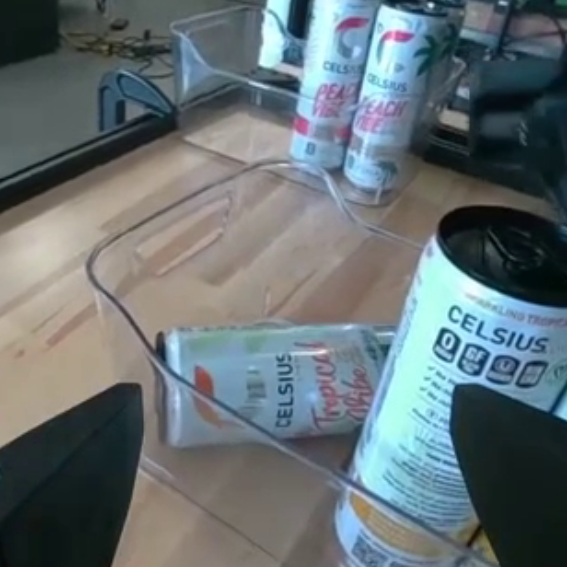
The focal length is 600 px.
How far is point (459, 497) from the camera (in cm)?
20.8
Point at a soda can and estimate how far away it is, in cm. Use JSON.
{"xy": [345, 10], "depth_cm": 48.4}
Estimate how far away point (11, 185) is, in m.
0.465
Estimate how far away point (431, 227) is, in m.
0.524
